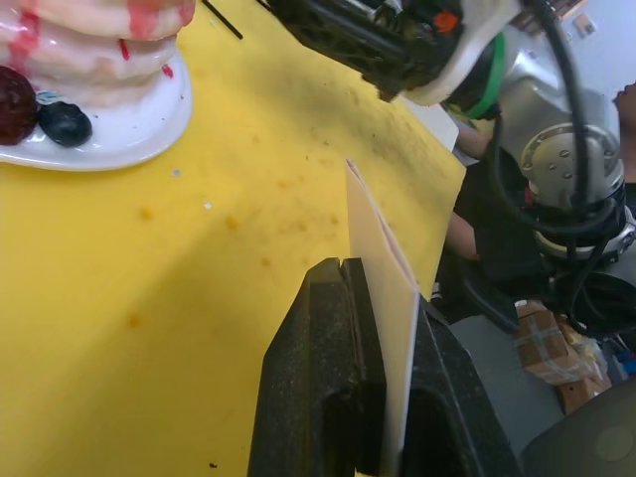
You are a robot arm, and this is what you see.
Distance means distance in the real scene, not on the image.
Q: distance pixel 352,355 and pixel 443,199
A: 0.317 m
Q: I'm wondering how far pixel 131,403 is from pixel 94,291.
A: 0.033 m
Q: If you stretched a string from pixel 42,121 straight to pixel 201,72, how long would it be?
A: 0.105 m
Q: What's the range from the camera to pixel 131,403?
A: 0.105 m
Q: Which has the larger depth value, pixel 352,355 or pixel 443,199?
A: Pixel 443,199
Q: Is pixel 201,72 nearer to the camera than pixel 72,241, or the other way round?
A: Pixel 72,241
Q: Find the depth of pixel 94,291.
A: 0.111 m
